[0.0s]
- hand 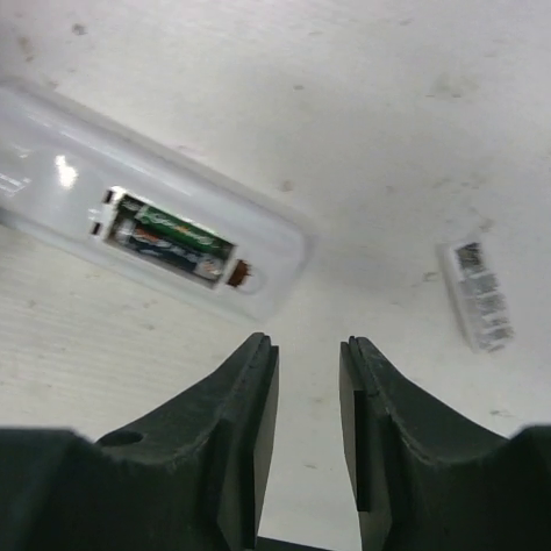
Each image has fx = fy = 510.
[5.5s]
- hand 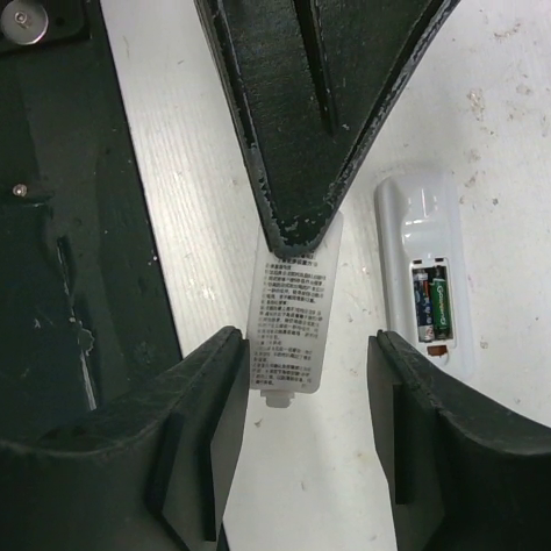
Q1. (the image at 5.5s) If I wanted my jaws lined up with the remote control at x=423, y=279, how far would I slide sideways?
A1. right: 2.7 in

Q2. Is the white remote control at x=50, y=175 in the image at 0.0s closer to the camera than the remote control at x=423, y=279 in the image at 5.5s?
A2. yes

